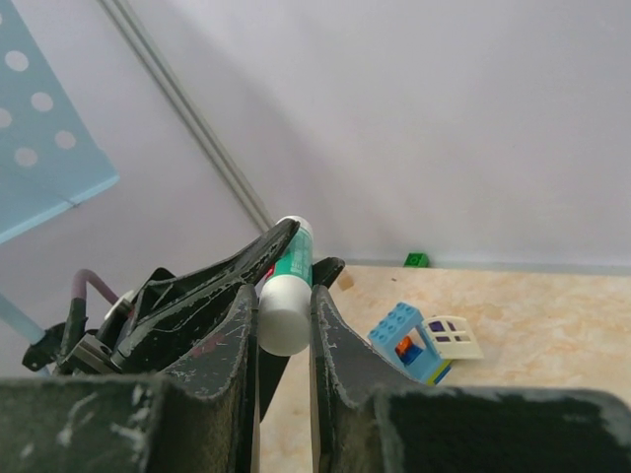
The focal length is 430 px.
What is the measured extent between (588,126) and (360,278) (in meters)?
0.441

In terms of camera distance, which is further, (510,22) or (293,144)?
(293,144)

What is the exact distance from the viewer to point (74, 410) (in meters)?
0.031

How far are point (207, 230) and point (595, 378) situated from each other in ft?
2.244

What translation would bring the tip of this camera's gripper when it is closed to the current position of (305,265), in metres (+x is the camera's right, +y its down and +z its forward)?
(0.005, -0.010, 0.022)

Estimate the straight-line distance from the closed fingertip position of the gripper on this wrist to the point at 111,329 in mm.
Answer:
108

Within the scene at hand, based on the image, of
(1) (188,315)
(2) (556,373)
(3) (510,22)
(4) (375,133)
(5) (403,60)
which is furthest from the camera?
(4) (375,133)

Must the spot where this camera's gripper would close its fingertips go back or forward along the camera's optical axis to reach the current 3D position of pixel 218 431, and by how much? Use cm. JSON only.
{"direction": "back", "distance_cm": 10.3}

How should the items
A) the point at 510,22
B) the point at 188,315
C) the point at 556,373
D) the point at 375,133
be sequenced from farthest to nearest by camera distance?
the point at 375,133 > the point at 556,373 > the point at 510,22 > the point at 188,315

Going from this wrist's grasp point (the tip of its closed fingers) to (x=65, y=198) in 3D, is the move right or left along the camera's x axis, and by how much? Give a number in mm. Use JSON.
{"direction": "left", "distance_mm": 263}

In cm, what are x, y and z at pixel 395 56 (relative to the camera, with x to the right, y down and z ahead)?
(10.4, -23.4, 55.8)

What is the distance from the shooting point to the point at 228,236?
0.906 m

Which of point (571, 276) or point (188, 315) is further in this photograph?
point (571, 276)

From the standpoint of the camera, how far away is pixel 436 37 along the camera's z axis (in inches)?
20.30

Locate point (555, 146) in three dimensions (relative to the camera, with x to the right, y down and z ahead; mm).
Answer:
(293, -110, 527)

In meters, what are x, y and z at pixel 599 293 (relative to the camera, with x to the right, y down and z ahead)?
(0.362, 0.072, 0.549)

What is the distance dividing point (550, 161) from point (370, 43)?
0.904 feet

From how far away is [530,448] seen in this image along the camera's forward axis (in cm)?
3.1

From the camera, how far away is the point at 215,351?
89 millimetres

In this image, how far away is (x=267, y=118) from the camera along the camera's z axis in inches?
29.87

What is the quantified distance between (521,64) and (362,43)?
200 millimetres

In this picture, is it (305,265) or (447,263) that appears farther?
(447,263)

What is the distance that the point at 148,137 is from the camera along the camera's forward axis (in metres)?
0.780

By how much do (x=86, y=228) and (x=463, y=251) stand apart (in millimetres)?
640

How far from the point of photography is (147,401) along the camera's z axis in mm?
32

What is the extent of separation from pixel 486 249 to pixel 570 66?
309 millimetres

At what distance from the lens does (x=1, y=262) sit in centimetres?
62.2
